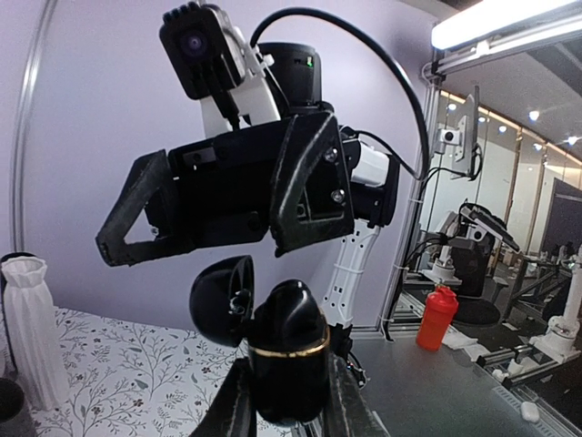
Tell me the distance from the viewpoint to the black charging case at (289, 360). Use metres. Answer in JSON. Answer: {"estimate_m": 0.07}
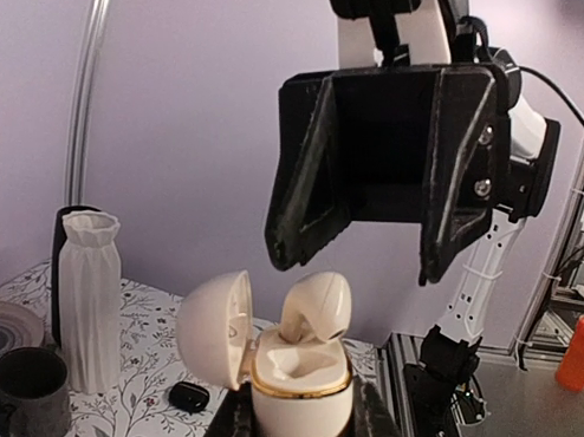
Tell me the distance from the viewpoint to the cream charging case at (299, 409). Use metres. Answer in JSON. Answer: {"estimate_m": 0.07}
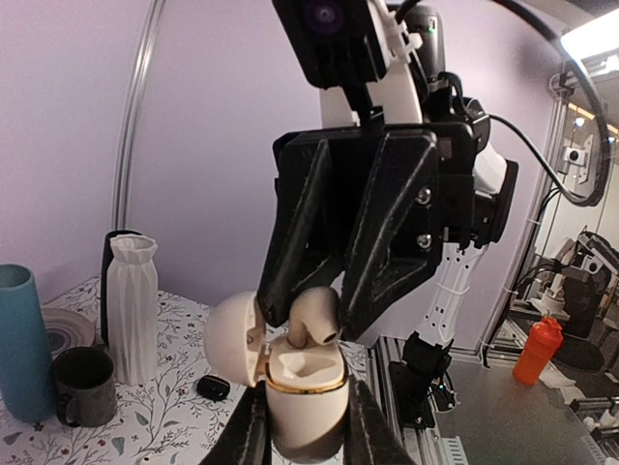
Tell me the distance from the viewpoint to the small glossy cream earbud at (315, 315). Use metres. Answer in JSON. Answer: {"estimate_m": 0.09}
